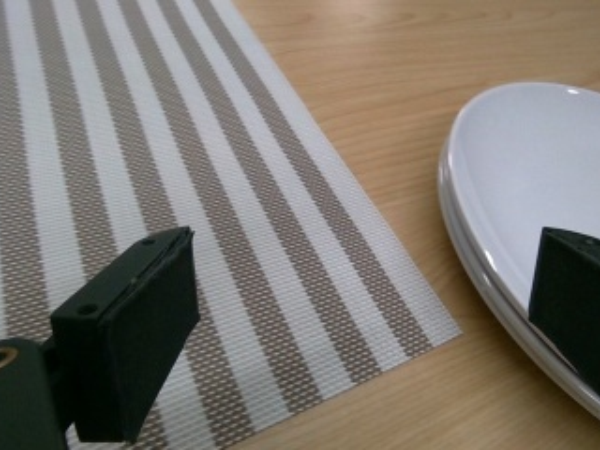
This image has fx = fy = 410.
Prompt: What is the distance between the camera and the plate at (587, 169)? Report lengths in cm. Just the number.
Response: 21.6

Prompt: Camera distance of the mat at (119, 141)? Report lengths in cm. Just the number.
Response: 18.2

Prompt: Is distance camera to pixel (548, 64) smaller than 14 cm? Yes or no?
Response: no

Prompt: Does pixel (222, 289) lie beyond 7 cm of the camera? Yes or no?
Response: yes

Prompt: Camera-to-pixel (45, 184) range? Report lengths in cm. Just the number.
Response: 16.1

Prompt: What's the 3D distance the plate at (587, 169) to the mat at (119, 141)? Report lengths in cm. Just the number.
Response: 24.2

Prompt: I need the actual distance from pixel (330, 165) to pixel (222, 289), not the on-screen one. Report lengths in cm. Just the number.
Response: 8.3

